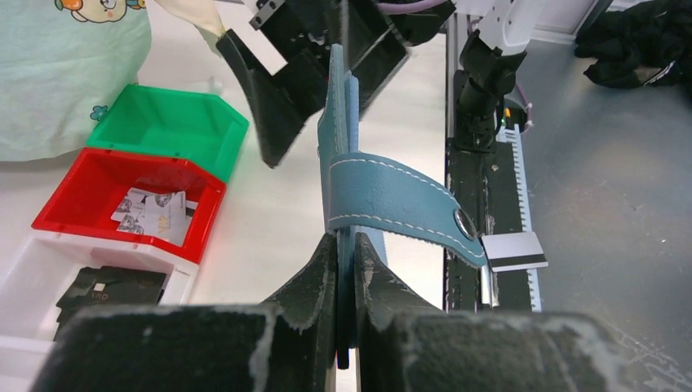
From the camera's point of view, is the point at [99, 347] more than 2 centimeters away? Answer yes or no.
yes
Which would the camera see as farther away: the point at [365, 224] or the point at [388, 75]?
the point at [388, 75]
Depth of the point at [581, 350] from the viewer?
3.2 centimeters
